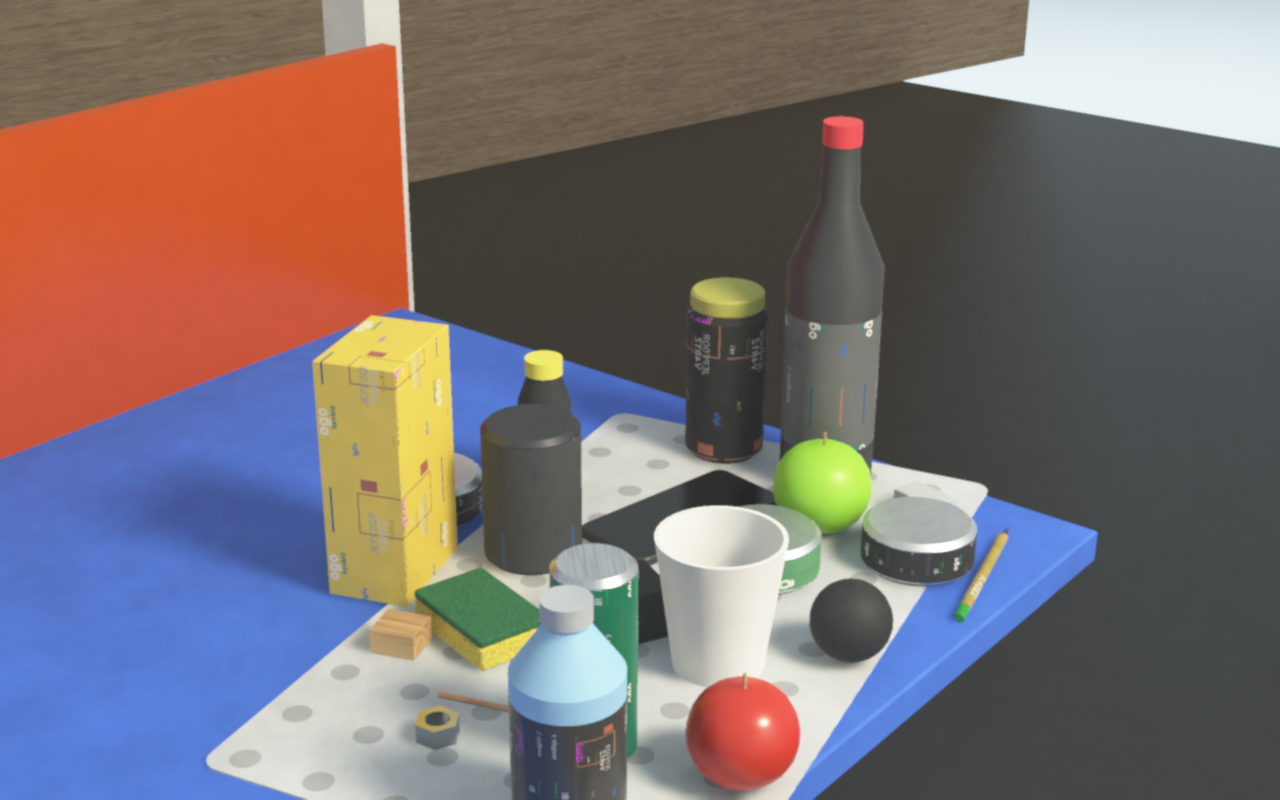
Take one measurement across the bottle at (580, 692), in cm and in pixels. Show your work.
Physical span: about 6.6 cm
Endpoints: (508, 692), (626, 692)
Span in the image = 626 - 508 = 118 px
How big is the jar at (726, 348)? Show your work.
Physical span: about 15.4 cm
Endpoints: (724, 463), (728, 278)
Span in the image = sqrt((728 - 724)^2 + (463 - 278)^2) = 185 px
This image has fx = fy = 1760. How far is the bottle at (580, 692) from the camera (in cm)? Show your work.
Depth = focal length * physical span / span in the image = 1760 * 6.6 / 118 = 98.4 cm
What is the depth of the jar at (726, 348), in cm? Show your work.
Depth = focal length * physical span / span in the image = 1760 * 15.4 / 185 = 146.5 cm
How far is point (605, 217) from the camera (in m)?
4.774
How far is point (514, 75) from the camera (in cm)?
517.7
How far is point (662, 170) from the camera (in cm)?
519.0
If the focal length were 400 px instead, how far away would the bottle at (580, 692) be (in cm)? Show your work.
Depth = focal length * physical span / span in the image = 400 * 6.6 / 118 = 22.4 cm
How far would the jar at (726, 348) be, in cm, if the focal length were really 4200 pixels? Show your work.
Depth = focal length * physical span / span in the image = 4200 * 15.4 / 185 = 349.6 cm
